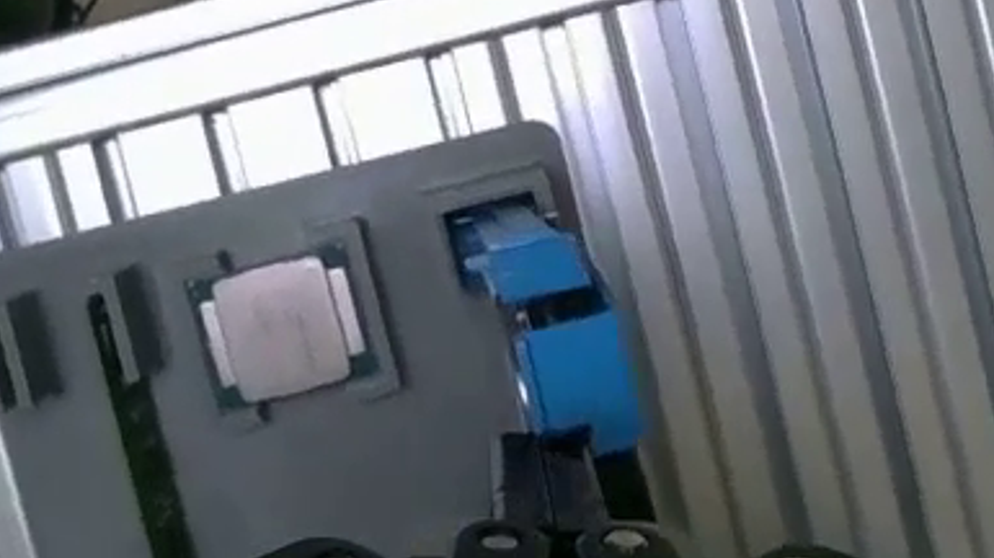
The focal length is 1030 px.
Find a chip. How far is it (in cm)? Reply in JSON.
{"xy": [282, 321], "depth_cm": 33.0}
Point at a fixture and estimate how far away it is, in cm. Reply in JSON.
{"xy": [424, 184], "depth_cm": 34.1}
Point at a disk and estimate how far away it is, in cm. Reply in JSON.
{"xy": [556, 342], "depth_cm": 19.1}
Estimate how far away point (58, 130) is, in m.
0.347
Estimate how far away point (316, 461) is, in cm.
34.1
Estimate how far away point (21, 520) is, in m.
0.348
